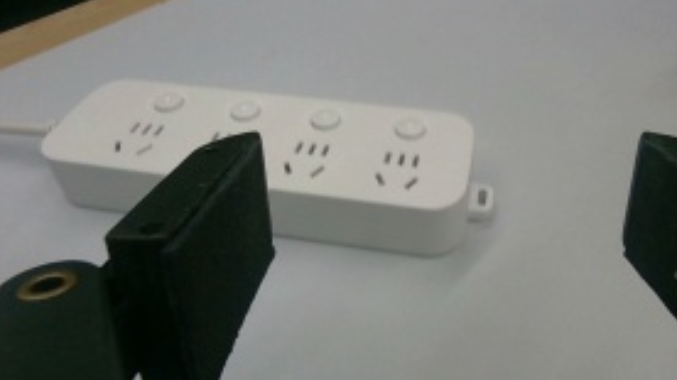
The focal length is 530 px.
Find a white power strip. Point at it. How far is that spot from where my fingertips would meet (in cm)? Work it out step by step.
Where the fingertips would meet: at (435, 168), depth ≈ 10.8 cm
White power strip: at (366, 163), depth ≈ 24.2 cm
Forward = object depth - fingertip depth = 24.2 - 10.8 = 13.4 cm
Right of the fingertips ≈ -2.5 cm
Down from the fingertips ≈ -0.8 cm
Straight-line distance = √(forward² + right² + down²) = √(13.4² + (-2.5)² + (-0.8)²) = 13.7 cm
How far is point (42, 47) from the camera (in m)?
0.41
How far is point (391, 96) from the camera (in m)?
0.33
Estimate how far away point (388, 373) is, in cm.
20.4
